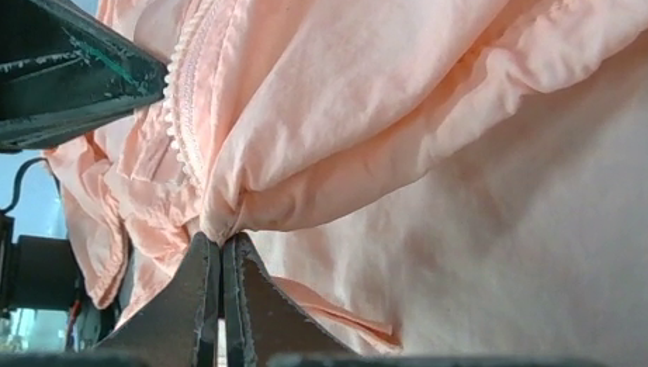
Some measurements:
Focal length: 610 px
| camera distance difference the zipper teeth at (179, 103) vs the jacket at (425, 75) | 2 centimeters |
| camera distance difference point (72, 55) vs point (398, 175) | 6 centimeters |
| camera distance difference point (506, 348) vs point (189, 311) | 4 centimeters |
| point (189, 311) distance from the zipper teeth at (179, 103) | 8 centimeters |
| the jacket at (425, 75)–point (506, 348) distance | 6 centimeters |
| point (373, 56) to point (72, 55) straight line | 12 centimeters |
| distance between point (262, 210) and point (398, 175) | 3 centimeters |
